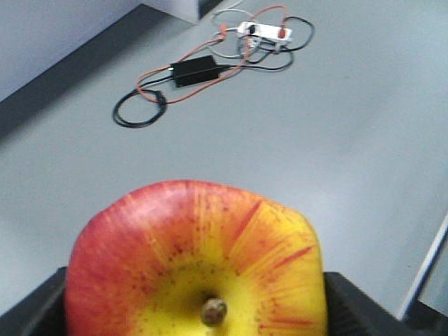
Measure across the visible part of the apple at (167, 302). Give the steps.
True size ~ 5.9 cm
Edge pixels: (66, 302), (325, 302)
Size in pixels = 325 - 66 = 259 px
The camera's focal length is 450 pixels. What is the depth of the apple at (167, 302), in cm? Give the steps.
Distance from the camera = focal length * true size / size in pixels = 450 * 5.9 / 259 = 10.3 cm
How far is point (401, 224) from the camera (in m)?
1.332
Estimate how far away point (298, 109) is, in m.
1.642
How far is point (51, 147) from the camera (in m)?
1.559
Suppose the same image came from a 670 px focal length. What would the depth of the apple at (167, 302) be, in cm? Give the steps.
Distance from the camera = focal length * true size / size in pixels = 670 * 5.9 / 259 = 15.3 cm
